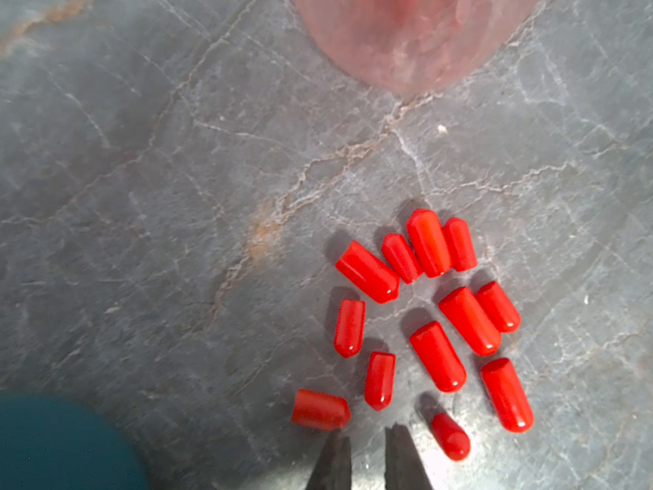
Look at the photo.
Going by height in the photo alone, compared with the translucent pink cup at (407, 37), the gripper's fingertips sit lower.
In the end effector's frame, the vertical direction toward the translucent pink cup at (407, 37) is up.
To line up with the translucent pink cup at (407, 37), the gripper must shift right.
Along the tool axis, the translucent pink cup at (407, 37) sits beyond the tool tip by 3.2 in.
